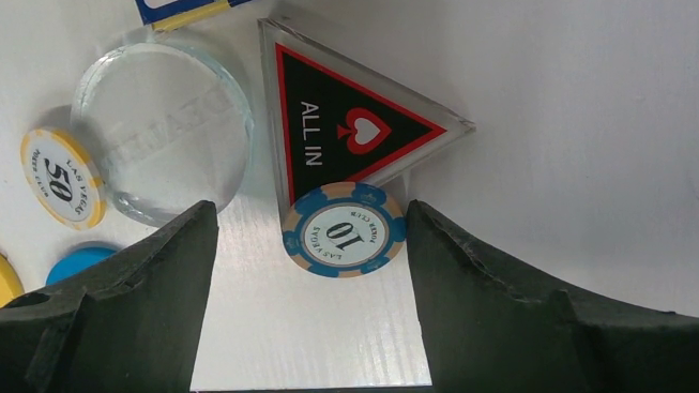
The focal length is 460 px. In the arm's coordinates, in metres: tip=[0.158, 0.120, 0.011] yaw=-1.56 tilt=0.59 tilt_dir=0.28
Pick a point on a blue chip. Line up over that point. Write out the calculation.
Blue chip: pixel (342, 228)
Where the gripper would land: (311, 208)
Offset right in the picture ≈ 0.010 m
Offset up in the picture ≈ -0.003 m
Picture right, in the arm's axes = (cos(yaw), sin(yaw)) = (cos(-1.56), sin(-1.56)) = (0.011, -1.000)
Picture up, in the arm's axes = (-sin(yaw), cos(yaw)) = (1.000, 0.011)
Move = offset right × picture right + offset up × picture up = 0.010 × (0.011, -1.000) + (-0.003) × (1.000, 0.011) = (-0.003, -0.010) m
Goal = tip + move = (0.158, 0.120) + (-0.003, -0.010) = (0.155, 0.110) m
Distance to move = √((-0.003)² + (-0.010)²) = 0.010 m
Lined up before moving (within 0.02 m)? 0.010 < 0.02, so yes
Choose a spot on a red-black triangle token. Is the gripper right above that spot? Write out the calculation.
Red-black triangle token: pixel (358, 126)
Where the gripper would land: (311, 208)
Offset right in the picture ≈ 0.013 m
Offset up in the picture ≈ 0.028 m
Picture right, in the arm's axes = (cos(yaw), sin(yaw)) = (cos(-1.56), sin(-1.56)) = (0.011, -1.000)
Picture up, in the arm's axes = (-sin(yaw), cos(yaw)) = (1.000, 0.011)
Move = offset right × picture right + offset up × picture up = 0.013 × (0.011, -1.000) + 0.028 × (1.000, 0.011) = (0.028, -0.013) m
Goal = tip + move = (0.158, 0.120) + (0.028, -0.013) = (0.186, 0.107) m
Distance to move = √(0.028² + (-0.013)²) = 0.031 m
Lined up (within 0.02 m)? 0.031 ≥ 0.02, so no
